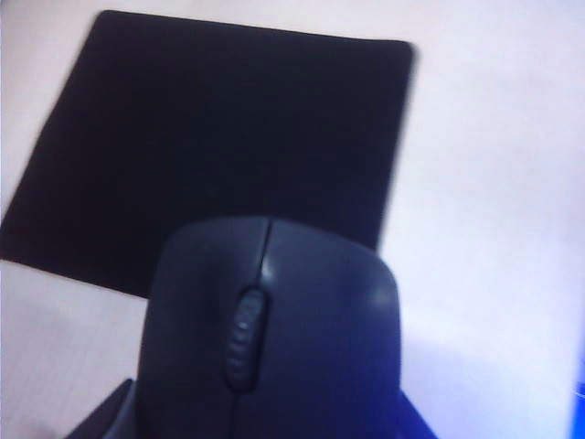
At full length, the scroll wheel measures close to 0.7 inches.
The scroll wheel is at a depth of 2.8 inches.
